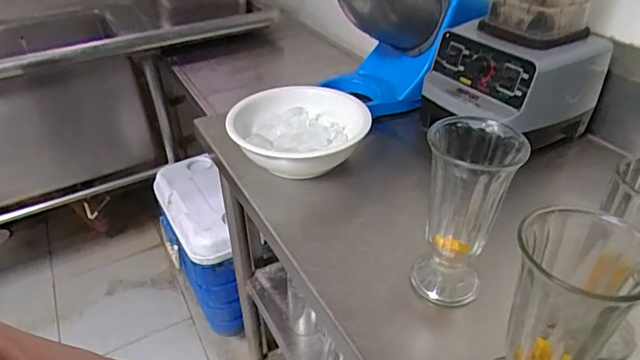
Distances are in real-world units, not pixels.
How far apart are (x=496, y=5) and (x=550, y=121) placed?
0.195 metres

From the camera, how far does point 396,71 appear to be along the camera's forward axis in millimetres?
965

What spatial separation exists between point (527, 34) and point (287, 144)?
394mm

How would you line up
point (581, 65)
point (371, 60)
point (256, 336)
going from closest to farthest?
1. point (581, 65)
2. point (371, 60)
3. point (256, 336)

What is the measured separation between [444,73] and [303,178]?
294 mm

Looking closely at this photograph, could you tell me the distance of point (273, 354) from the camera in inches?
49.21

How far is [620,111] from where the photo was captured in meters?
0.808

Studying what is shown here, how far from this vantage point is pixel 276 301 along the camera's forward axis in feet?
3.189

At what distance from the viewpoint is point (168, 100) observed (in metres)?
1.494

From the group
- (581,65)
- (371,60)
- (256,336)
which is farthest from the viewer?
(256,336)

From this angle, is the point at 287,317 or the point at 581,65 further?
the point at 287,317

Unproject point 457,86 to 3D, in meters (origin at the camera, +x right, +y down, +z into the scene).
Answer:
(0.216, -0.147, 0.740)

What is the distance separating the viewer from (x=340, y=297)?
509 mm

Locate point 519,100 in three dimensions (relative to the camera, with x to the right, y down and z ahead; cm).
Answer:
(28.6, -11.5, 67.5)

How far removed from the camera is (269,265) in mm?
1083

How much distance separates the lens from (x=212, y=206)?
1219mm

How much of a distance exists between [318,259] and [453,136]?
21.2 centimetres

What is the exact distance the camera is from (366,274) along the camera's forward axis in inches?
21.53

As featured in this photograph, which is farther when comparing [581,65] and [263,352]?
[263,352]

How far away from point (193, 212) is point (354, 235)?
736 mm

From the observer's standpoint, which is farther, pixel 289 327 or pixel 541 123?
pixel 289 327

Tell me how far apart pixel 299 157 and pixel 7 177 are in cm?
109.2

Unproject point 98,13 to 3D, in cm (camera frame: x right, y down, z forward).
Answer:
(-87.9, -66.1, 186.3)
